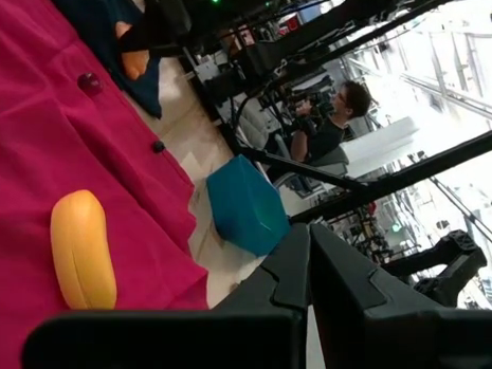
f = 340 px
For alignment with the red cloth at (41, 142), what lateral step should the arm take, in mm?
193 mm to the left

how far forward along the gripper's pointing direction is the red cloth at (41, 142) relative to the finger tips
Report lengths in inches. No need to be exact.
~6 in

